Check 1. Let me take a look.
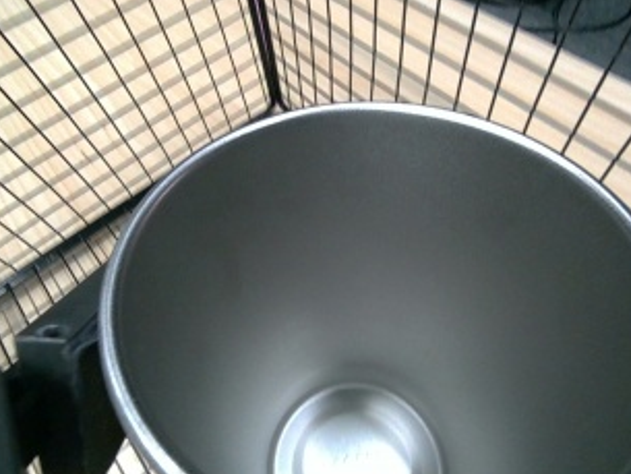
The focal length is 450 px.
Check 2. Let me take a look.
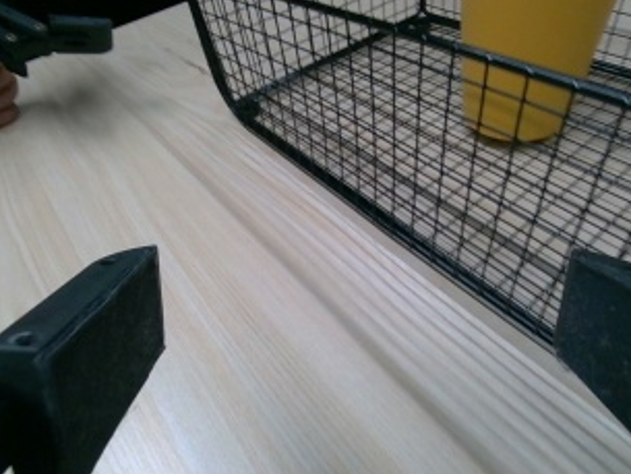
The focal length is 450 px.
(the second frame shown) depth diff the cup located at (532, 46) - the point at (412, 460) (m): 0.053
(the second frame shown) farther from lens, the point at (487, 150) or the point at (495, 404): point at (487, 150)
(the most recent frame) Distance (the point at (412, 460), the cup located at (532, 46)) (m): 0.186
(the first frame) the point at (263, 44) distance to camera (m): 0.220
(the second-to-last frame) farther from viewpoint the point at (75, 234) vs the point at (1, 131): point at (1, 131)
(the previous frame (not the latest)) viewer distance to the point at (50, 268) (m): 0.216
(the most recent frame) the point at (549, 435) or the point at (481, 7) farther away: point at (481, 7)
